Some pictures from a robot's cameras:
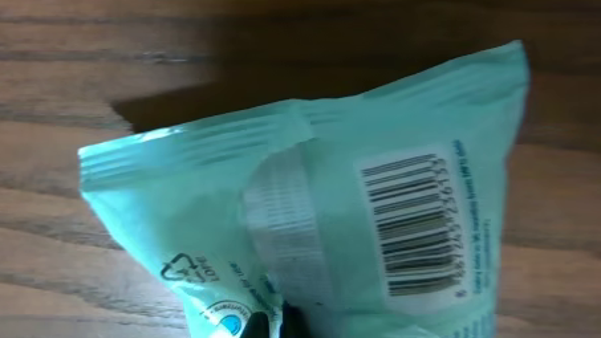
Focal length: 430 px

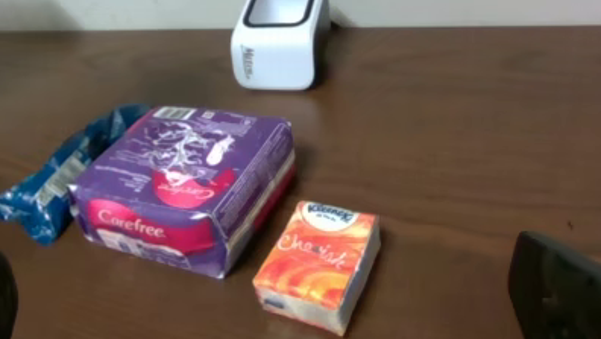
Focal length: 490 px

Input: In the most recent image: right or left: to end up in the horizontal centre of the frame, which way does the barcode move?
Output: Right
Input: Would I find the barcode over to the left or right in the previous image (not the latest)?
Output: Right
